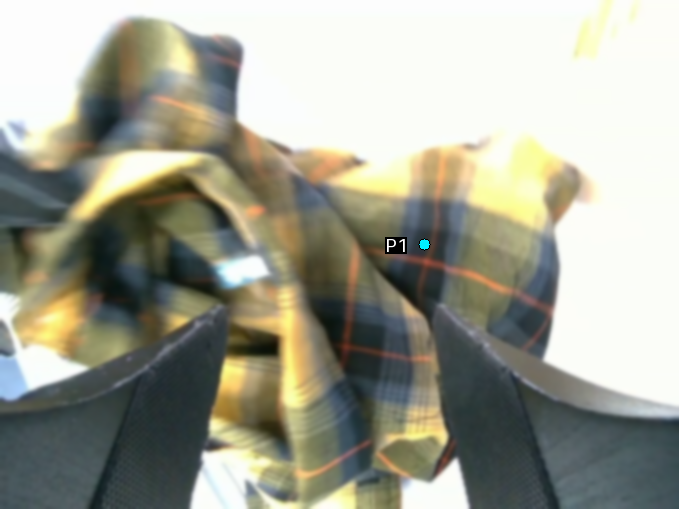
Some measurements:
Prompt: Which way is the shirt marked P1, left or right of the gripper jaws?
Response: Right.

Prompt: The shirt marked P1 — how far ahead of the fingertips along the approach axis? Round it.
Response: About 4 inches.

